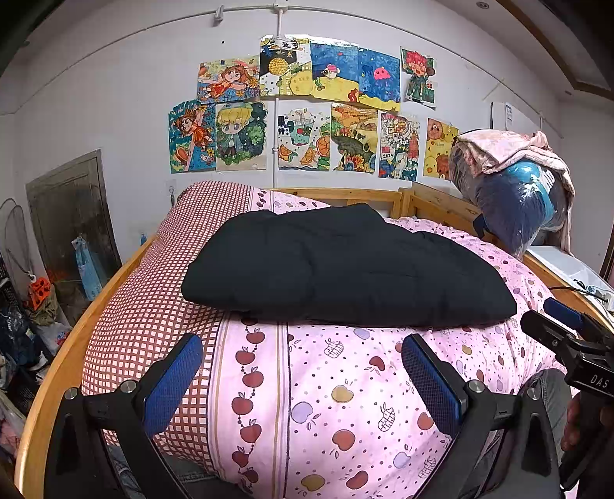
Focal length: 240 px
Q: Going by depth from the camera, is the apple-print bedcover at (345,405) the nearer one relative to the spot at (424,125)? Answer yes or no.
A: Yes.
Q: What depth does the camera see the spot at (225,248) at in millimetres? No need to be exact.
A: Measured from the camera, the spot at (225,248) is 276 millimeters away.
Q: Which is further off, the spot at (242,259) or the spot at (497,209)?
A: Looking at the spot at (242,259) and the spot at (497,209), the one further back is the spot at (497,209).
